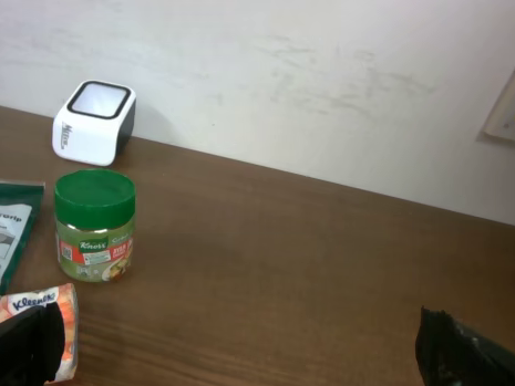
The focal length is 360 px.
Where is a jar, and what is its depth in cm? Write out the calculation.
Location: (95, 193)
Edge pixels: (94, 169), (94, 281)
Span in the image = 281 - 169 = 112 px
Real span ~ 10.0 cm
Depth = focal length * real span / span in the image = 360 * 10.0 / 112 = 32.1 cm
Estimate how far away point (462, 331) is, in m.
0.08
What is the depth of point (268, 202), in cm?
52.1
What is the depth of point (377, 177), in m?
0.62
